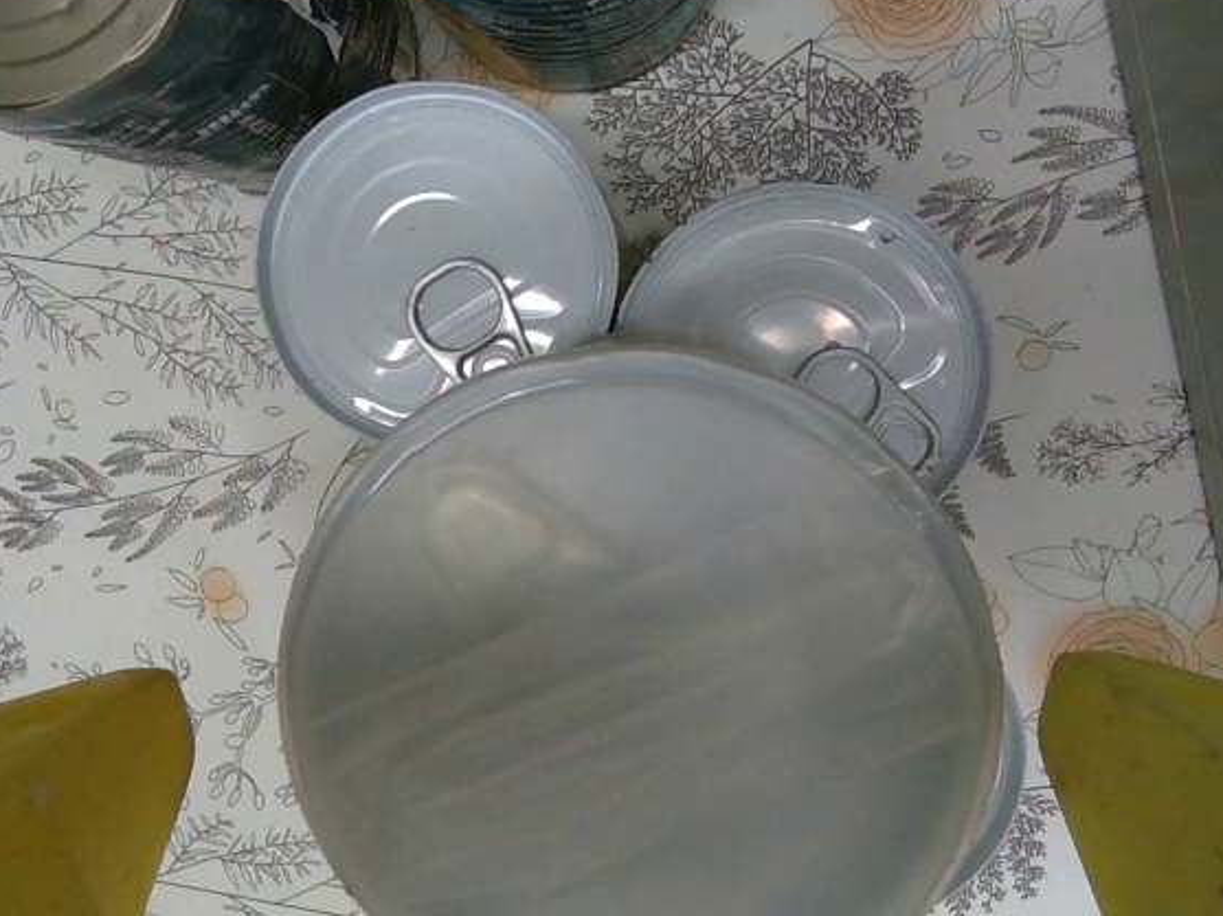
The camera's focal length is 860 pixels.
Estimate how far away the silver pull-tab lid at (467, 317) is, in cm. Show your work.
Actual span ≈ 2.1 cm
Edge pixels: (416, 338), (510, 300)
Span in pixels = √((510 − 416)² + (338 − 300)²) = 101 px
Distance from the camera = focal length × actual span / span in pixels = 860 × 2.1 / 101 = 17.9 cm
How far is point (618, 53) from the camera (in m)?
0.20
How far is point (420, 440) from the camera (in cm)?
8.6
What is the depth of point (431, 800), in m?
0.09
